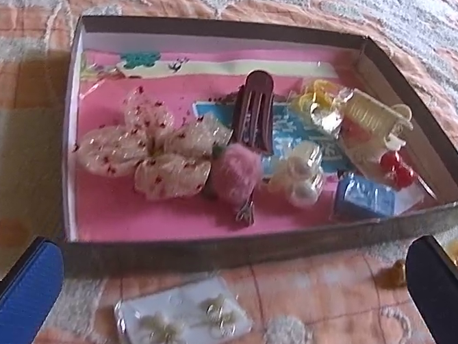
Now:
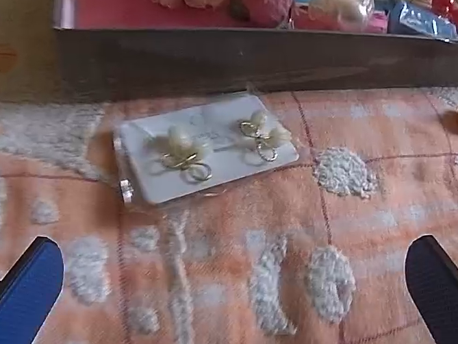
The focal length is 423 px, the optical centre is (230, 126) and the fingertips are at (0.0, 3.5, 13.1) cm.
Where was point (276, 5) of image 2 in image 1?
[239, 194]
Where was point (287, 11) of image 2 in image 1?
[249, 196]
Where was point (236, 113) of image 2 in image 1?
[205, 294]
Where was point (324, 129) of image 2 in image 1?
[272, 302]
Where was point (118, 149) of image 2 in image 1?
[119, 327]
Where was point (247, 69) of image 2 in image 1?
[214, 253]
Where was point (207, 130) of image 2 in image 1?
[182, 310]
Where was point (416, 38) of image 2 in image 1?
[353, 224]
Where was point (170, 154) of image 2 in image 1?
[156, 331]
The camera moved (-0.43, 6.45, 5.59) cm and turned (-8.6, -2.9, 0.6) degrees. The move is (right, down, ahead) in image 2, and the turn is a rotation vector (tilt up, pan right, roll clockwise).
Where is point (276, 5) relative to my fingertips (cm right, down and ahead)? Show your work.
Same point in image 1: (239, 194)
Lens distortion: small
Corrected for the turn = (239, 194) rotated by (8.6, 2.9, -0.6) degrees = (261, 130)
Parallax in y = 130 - 5 = 125 px
Pixels from centre = 130 - 126 = 4 px
Depth = (focal length × move down - pixels from centre × move ahead) / parallax = (423 × 6.45 - 4 × 5.59) / 125 = (2728.35 - 22.36) / 125 = 2705.99 / 125 = 21.6 cm
Right of the camera ≈ 2.4 cm
Down from the camera ≈ -6.4 cm
Offset = (right, down, depth) - fingertips = (2.4, -6.4, 21.6) - (0.0, 3.5, 13.1) = (2.4, -9.9, 8.5) cm
Would closing now pinch that exact spot? no
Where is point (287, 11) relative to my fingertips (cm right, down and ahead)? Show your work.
Same point in image 1: (249, 196)
Lens distortion: small
Corrected for the turn = (249, 196) rotated by (8.6, 2.9, -0.6) degrees = (271, 132)
Parallax in y = 132 - 11 = 121 px
Pixels from centre = 132 - 126 = 6 px
Depth = (focal length × move down - pixels from centre × move ahead) / parallax = (423 × 6.45 - 6 × 5.59) / 121 = (2728.35 - 33.54) / 121 = 2694.81 / 121 = 22.3 cm
Right of the camera ≈ 3.1 cm
Down from the camera ≈ -6.2 cm
Offset = (right, down, depth) - fingertips = (3.1, -6.2, 22.3) - (0.0, 3.5, 13.1) = (3.1, -9.7, 9.2) cm
Would closing now pinch that exact spot? no
